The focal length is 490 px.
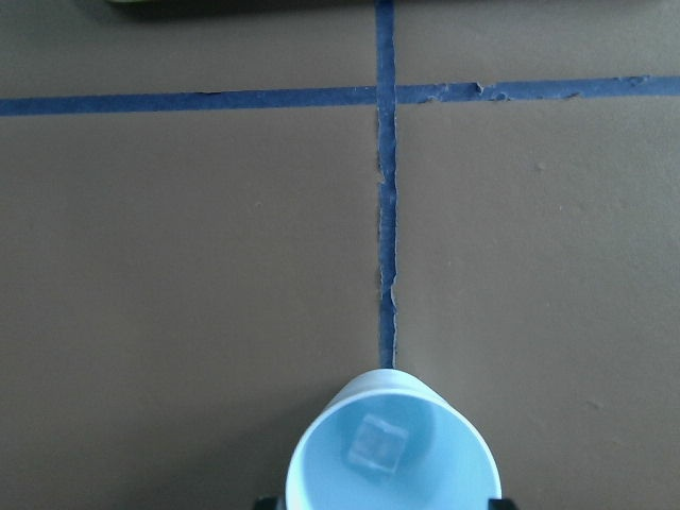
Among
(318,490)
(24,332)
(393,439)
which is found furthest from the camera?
(24,332)

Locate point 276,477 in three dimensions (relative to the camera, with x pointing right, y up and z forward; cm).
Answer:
(-3.4, -12.0, 26.2)

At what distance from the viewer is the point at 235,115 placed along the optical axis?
10.48 inches

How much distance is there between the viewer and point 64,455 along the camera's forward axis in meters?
0.27

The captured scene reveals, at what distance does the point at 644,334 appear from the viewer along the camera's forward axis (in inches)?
9.91

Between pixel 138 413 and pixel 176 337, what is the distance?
0.05 m

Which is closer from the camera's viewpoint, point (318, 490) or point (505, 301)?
point (318, 490)

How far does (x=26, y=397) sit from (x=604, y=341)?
0.31m

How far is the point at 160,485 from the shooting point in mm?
266

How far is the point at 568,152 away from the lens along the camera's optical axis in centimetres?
25.5

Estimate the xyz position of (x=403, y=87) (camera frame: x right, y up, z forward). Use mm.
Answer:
(33, 88, 261)

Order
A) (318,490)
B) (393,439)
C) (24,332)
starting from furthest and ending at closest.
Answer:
(24,332), (393,439), (318,490)

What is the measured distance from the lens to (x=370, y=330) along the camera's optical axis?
0.26 m

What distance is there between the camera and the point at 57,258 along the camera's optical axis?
0.27m

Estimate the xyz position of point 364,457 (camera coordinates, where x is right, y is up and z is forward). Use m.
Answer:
(0.012, -0.105, 0.252)

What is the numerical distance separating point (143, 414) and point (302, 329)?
9.9 centimetres

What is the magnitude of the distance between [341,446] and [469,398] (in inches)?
2.78

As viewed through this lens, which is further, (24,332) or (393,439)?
(24,332)

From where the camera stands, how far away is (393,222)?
26.0 centimetres

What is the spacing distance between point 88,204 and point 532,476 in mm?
278

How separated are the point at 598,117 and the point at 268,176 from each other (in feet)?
0.58

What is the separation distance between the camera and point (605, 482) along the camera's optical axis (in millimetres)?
252

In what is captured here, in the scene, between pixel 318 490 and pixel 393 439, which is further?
pixel 393 439
